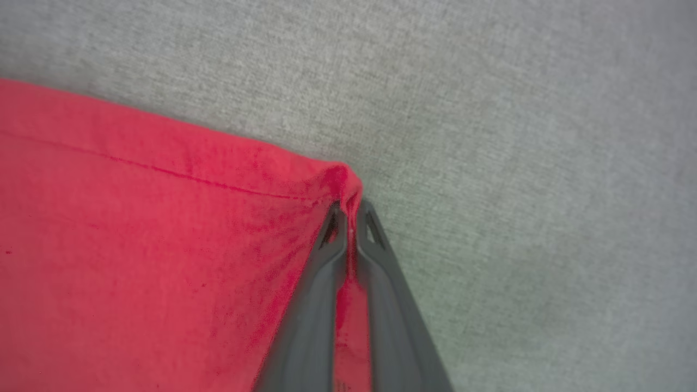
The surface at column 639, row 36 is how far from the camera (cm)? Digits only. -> 11.3
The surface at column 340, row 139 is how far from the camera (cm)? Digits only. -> 10.1
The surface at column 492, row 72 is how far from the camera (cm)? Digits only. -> 10.7
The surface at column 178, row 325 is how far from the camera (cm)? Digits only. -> 9.6
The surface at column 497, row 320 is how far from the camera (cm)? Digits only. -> 11.4
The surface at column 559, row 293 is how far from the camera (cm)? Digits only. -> 11.7
